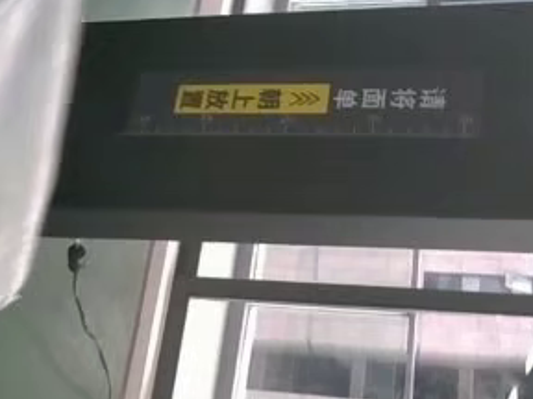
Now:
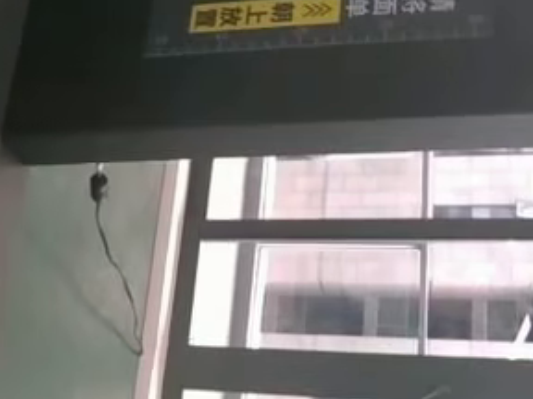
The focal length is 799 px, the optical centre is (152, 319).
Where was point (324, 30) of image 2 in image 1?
[311, 120]
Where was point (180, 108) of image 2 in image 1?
[158, 190]
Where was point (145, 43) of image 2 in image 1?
[128, 120]
